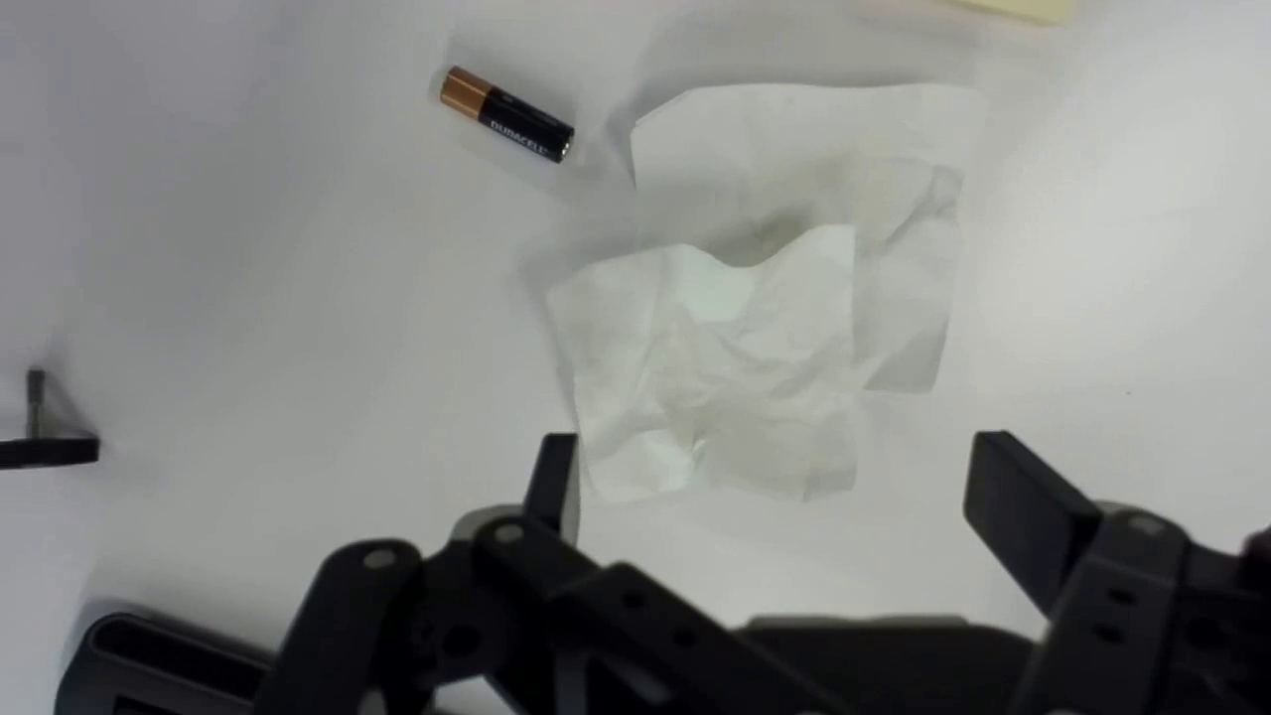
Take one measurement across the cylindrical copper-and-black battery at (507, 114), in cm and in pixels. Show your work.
Actual size: about 4.8 cm
Edge pixels: (444, 80), (568, 147)
Size in the image = sqrt((568 - 444)^2 + (147 - 80)^2) = 141 px
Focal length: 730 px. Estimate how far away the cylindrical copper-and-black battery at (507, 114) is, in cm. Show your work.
Distance from the camera = focal length * actual size / size in the image = 730 * 4.8 / 141 = 24.9 cm
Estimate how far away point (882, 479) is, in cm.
31.1
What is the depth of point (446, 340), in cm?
30.1
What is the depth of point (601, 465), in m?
0.32
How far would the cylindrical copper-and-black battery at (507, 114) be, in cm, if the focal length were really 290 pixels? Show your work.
Distance from the camera = focal length * actual size / size in the image = 290 * 4.8 / 141 = 9.9 cm
